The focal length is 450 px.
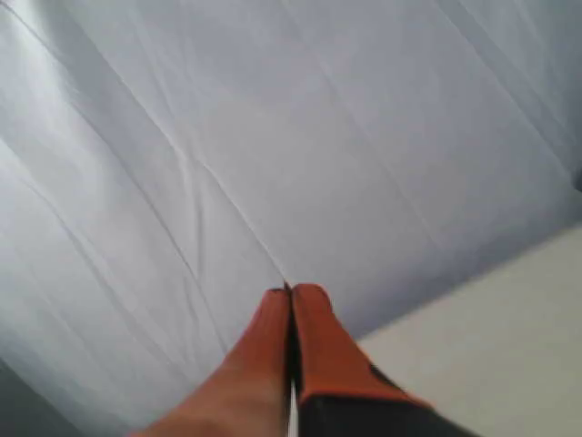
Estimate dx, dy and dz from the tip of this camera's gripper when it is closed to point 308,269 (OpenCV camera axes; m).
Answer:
(0.031, 0.085, 0.642)

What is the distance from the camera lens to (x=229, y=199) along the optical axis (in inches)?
29.36

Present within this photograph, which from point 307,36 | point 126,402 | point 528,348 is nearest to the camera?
point 528,348

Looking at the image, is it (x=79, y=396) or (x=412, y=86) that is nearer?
(x=412, y=86)

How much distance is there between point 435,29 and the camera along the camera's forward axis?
635 millimetres

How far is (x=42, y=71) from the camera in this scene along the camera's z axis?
0.705 meters

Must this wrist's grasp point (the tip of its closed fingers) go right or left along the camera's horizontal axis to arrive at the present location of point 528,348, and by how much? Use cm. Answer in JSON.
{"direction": "right", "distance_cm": 25.4}

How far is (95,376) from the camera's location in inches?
34.48

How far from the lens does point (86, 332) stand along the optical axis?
2.770 feet

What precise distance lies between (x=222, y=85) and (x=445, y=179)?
1.223 feet

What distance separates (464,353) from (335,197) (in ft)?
0.970

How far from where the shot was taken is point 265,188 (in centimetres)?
73.4

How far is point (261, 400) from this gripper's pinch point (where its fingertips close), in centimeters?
5.2

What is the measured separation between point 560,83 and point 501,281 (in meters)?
0.294

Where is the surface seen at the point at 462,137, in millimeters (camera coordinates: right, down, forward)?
(259, -94, 676)

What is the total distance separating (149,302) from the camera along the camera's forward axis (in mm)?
818

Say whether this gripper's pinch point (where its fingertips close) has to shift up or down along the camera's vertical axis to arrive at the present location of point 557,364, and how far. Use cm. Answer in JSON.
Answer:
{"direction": "down", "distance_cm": 12.6}

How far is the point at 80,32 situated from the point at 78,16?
0.022 m

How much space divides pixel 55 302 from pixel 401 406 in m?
0.898

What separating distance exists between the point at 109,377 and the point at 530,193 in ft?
2.685

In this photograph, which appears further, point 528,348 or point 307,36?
point 307,36

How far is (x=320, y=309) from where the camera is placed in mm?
100

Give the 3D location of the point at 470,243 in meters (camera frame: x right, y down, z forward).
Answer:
(0.288, 0.069, 0.718)

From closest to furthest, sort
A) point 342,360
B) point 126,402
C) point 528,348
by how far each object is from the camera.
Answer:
point 342,360 → point 528,348 → point 126,402

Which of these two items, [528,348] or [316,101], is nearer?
[528,348]

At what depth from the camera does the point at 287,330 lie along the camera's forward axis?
0.312 feet

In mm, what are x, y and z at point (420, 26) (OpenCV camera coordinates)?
(184, -243, 635)
